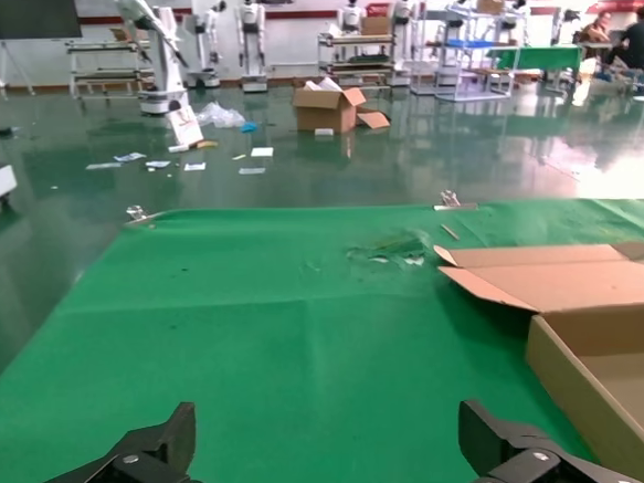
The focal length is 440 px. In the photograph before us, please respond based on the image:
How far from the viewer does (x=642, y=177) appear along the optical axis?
3034mm

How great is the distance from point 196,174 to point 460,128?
2483mm

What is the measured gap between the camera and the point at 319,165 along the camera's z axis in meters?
3.26

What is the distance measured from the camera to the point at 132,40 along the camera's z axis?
4.87 m

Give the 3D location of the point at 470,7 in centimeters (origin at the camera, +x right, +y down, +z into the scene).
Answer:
(168.0, -266.3, 491.2)

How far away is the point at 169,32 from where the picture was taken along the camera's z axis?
14.868ft

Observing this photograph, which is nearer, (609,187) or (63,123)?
(609,187)

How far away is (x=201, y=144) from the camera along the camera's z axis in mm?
3752

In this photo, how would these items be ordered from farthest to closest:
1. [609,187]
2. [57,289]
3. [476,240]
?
[609,187] → [57,289] → [476,240]

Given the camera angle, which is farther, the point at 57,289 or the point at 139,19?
the point at 139,19

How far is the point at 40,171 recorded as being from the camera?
3108mm

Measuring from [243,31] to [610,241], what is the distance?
5.32 m

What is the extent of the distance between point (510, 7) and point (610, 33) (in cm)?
149.1

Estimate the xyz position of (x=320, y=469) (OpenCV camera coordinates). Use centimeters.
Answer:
(-0.1, 16.7, 31.7)

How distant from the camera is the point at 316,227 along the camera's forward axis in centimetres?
69.9

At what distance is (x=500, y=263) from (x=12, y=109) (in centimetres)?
581.6

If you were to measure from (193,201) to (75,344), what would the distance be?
2398mm

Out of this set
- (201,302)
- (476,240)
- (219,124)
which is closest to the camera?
(201,302)

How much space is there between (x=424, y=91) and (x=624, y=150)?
7.627 feet

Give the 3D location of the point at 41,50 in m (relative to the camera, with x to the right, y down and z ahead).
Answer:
(-3.408, -2.322, 5.115)

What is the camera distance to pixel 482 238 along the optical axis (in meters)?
0.68

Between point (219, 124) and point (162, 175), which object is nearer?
point (162, 175)

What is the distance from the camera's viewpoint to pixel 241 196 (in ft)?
9.21
